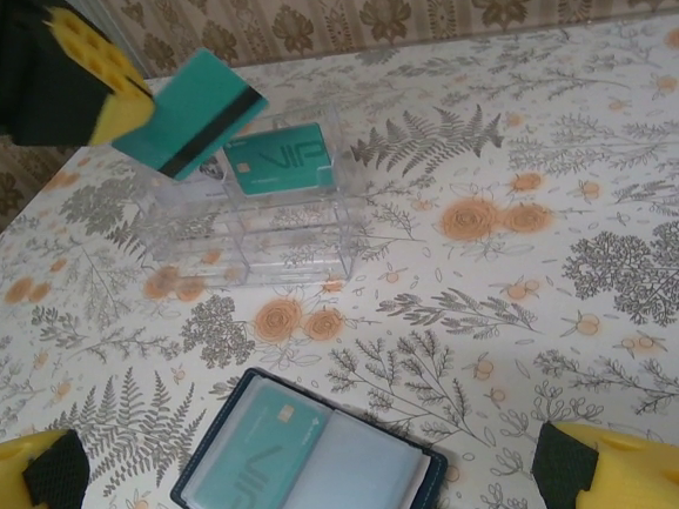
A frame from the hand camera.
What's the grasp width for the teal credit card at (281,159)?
5.1 cm
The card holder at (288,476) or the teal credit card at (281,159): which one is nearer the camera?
The card holder
